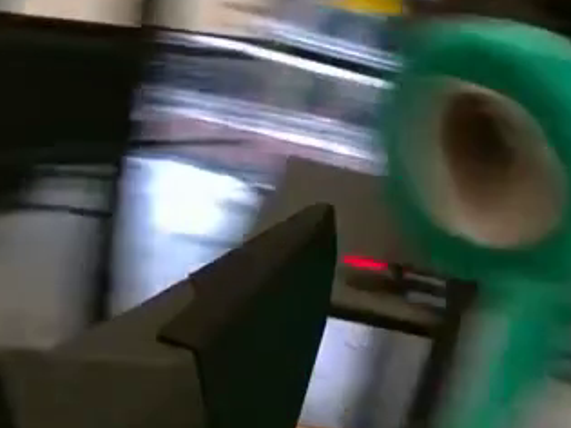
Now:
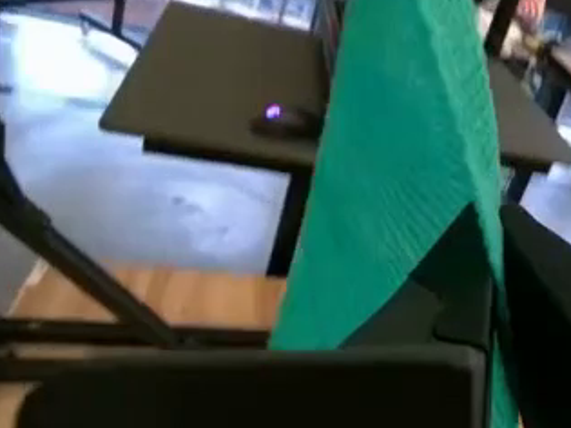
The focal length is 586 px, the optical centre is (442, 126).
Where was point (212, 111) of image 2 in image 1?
hidden
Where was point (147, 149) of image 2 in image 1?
hidden
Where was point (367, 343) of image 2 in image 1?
on the gripper
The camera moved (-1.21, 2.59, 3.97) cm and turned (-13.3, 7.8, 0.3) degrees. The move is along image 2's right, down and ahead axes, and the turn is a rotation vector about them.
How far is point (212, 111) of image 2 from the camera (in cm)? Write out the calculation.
In image 1: hidden, so can't triangulate
Depth by eye ≈ 95.6 cm
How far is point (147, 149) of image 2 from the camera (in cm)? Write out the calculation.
In image 1: hidden, so can't triangulate
Depth by eye ≈ 87.0 cm
